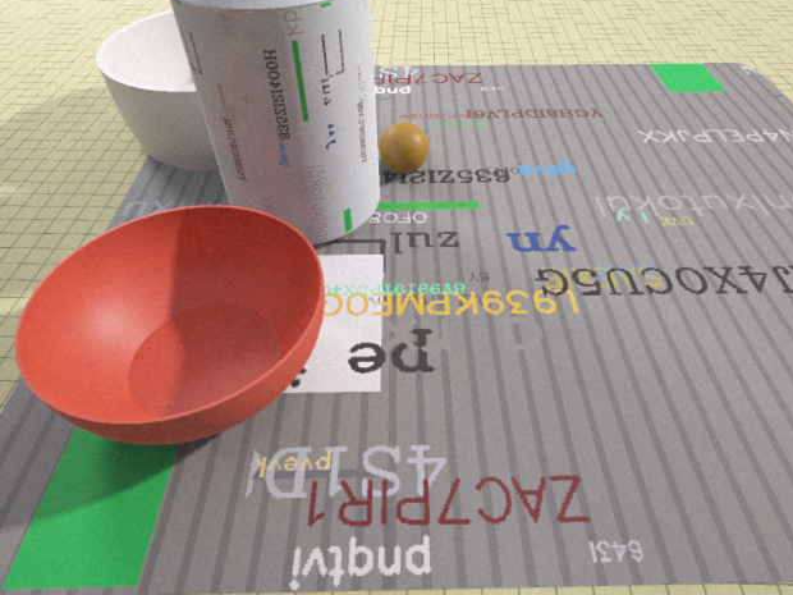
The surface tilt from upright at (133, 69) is 4°.
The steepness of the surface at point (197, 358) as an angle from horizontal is 0°.
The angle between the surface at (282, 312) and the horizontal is 41°.
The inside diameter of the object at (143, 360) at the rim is 3.7 inches.
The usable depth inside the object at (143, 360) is 1.4 inches.
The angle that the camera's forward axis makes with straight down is 43°.
